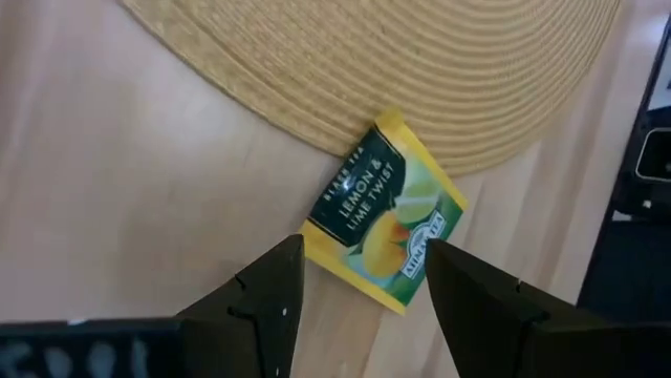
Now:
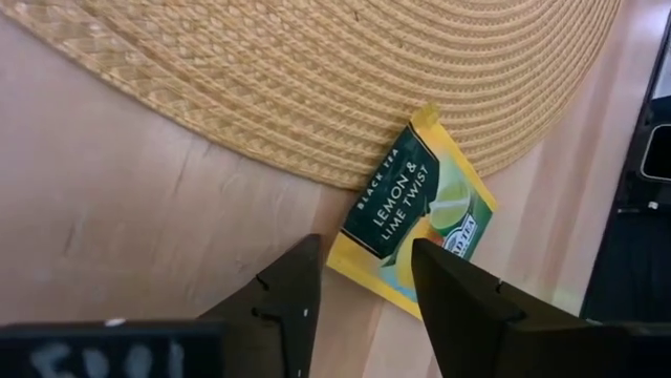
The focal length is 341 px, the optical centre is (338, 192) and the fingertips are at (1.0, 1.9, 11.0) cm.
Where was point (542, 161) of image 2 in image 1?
[540, 159]
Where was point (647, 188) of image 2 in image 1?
[641, 188]
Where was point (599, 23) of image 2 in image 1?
[594, 35]
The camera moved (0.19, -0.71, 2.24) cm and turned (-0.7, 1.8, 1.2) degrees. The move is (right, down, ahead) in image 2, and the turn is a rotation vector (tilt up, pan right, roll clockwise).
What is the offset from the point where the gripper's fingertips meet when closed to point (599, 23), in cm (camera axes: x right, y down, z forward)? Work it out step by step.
Same point in image 1: (594, 35)
Lens distortion: small
Without the rotation = (594, 35) rotated by (0.7, -1.8, -1.2) degrees = (576, 28)
Disparity in x = 576 - 599 = -23 px
Pixels from centre = 576 - 338 = 238 px
Depth = (focal length * move right - pixels from centre * move ahead) / disparity = (341 * 0.19 - 238 * 2.24) / (-23) = (64.79 - 533.12) / (-23) = -468.33 / (-23) = 20.4 cm
Right of the camera ≈ 15.8 cm
Down from the camera ≈ -10.3 cm
Offset = (right, down, depth) - fingertips = (15.8, -10.3, 20.4) - (1.0, 1.9, 11.0) = (14.8, -12.2, 9.4) cm
Would closing now pinch that exact spot? no
